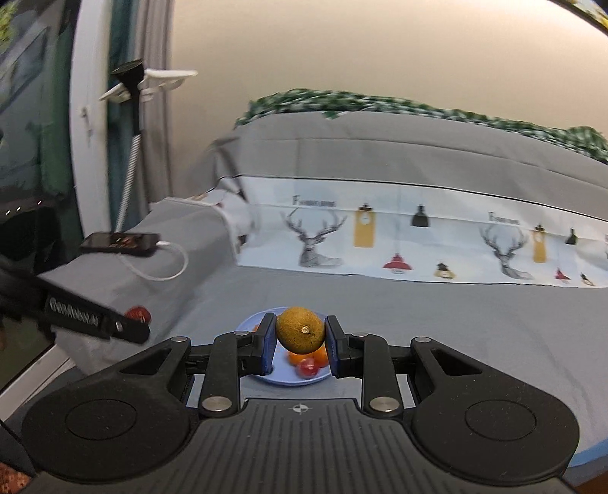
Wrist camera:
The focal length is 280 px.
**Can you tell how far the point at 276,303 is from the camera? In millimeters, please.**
The estimated depth of the point at 276,303 from the camera is 614 mm.

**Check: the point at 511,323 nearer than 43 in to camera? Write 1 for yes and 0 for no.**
1

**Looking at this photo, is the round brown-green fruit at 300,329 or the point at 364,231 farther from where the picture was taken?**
Between the round brown-green fruit at 300,329 and the point at 364,231, the object deeper in the scene is the point at 364,231.

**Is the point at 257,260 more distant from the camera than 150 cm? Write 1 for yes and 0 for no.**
0

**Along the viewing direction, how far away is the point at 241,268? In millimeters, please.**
Seen from the camera, the point at 241,268 lies at a depth of 759 mm.

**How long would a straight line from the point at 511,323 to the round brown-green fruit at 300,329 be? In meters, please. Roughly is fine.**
The point at 511,323 and the round brown-green fruit at 300,329 are 0.61 m apart.

